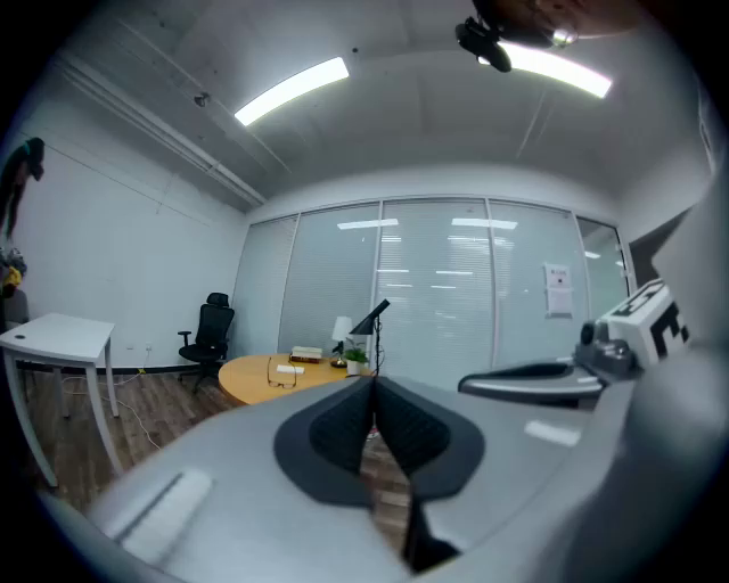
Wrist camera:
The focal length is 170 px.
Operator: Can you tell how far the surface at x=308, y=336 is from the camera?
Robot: About 172.8 cm.
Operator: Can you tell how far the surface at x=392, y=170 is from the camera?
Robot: About 180.7 cm.
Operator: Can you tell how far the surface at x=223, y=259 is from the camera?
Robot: About 219.9 cm.
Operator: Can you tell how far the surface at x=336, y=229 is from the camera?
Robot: About 188.7 cm.
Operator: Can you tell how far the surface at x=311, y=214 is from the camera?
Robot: About 206.3 cm.
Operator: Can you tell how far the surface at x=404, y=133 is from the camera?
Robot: About 186.8 cm.
